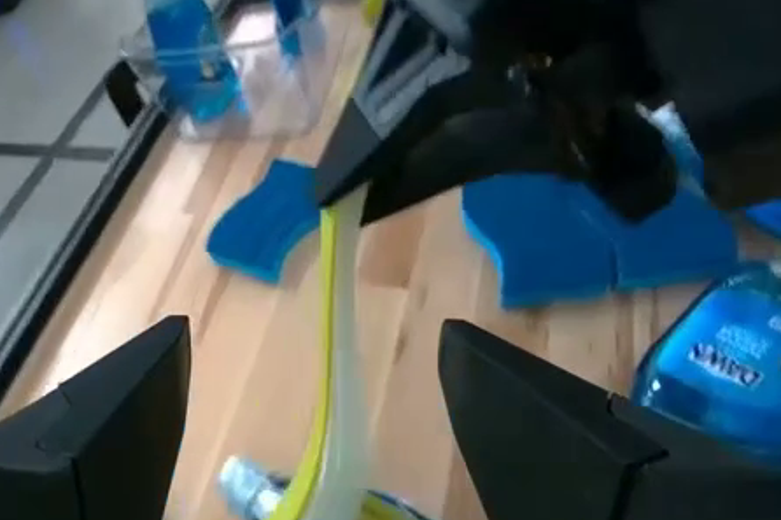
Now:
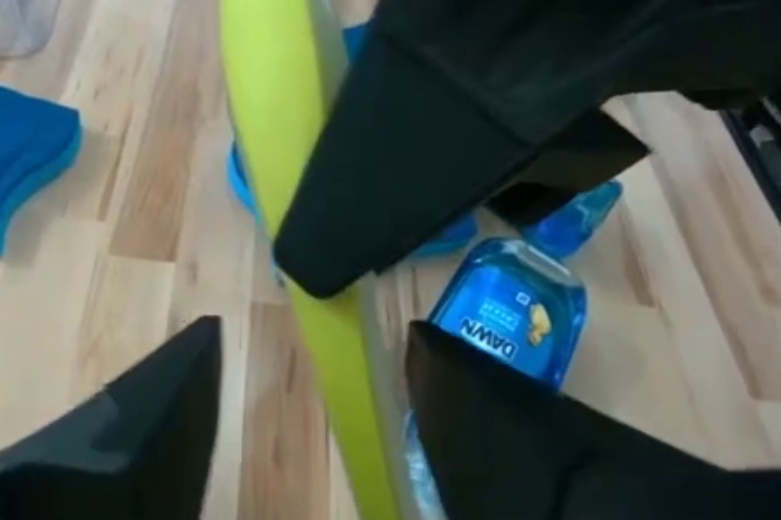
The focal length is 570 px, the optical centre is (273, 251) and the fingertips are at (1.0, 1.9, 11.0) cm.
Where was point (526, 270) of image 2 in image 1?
out of view
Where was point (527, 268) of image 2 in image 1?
out of view
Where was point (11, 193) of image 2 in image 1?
[286, 237]
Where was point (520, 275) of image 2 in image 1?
out of view
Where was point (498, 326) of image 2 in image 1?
[737, 352]
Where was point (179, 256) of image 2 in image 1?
[411, 285]
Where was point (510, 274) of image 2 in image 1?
[767, 296]
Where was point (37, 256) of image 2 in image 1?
[302, 284]
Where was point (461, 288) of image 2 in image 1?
[696, 310]
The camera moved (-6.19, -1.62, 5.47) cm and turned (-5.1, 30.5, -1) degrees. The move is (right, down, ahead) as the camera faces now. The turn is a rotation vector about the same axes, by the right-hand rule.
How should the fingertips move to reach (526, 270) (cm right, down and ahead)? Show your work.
Same point in image 1: out of view, so can't triangulate
Depth ≈ 30.9 cm
Right of the camera = (x − centre x) × depth / focal length = (526 − 273) × 30.9 / 570 = 13.7 cm
Down from the camera = (y − centre y) × depth / focal length = (270 − 251) × 30.9 / 570 = 1.0 cm
From the fingertips = (right, down, depth) − fingertips = (13.7, 1.0, 30.9) − (1.0, 1.9, 11.0) = (12.7, -0.9, 19.9) cm
Is that point where the fingertips would close? no
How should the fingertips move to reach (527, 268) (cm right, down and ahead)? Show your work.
Same point in image 1: out of view, so can't triangulate
Depth ≈ 30.9 cm
Right of the camera = (x − centre x) × depth / focal length = (527 − 273) × 30.9 / 570 = 13.8 cm
Down from the camera = (y − centre y) × depth / focal length = (268 − 251) × 30.9 / 570 = 0.9 cm
From the fingertips = (right, down, depth) − fingertips = (13.8, 0.9, 30.9) − (1.0, 1.9, 11.0) = (12.8, -1.0, 19.9) cm
Is that point where the fingertips would close? no
